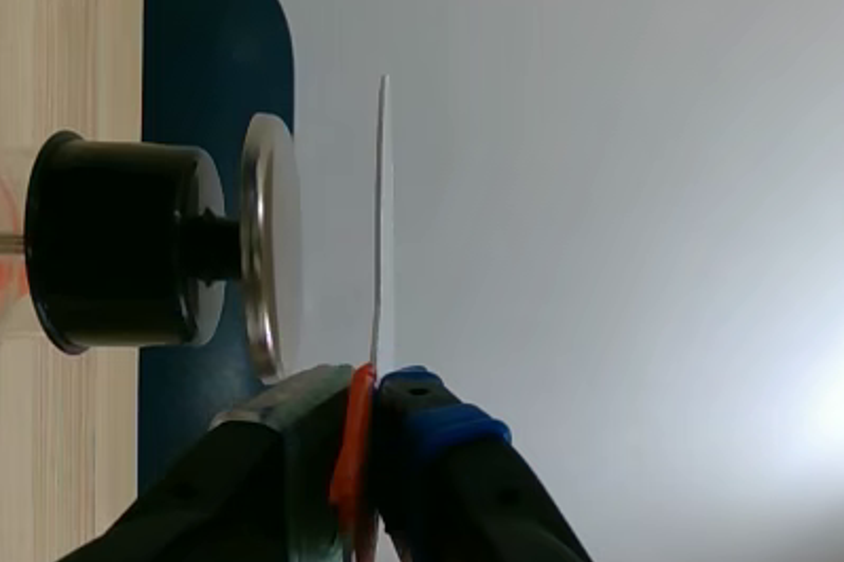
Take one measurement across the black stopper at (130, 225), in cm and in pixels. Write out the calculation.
Real span: about 3.4 cm
Edge pixels: (125, 144), (139, 344)
Apparent span = sqrt((139 - 125)^2 + (344 - 144)^2) = 200 px
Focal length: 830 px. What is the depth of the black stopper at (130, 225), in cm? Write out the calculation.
Distance = focal length * real span / apparent span = 830 * 3.4 / 200 = 14.1 cm
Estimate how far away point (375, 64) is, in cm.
108.7
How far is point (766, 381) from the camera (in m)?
1.666
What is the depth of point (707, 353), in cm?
159.6
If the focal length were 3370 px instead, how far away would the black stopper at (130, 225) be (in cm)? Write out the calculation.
Distance = focal length * real span / apparent span = 3370 * 3.4 / 200 = 57.3 cm
